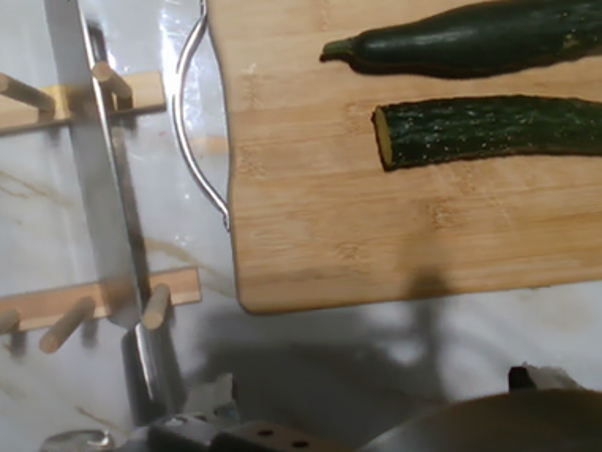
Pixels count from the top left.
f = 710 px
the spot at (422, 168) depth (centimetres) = 41.8
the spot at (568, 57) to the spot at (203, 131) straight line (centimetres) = 21.2
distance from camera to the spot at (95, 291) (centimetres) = 39.5
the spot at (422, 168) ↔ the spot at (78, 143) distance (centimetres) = 19.4
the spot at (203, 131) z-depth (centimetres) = 41.4
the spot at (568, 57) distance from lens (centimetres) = 42.1
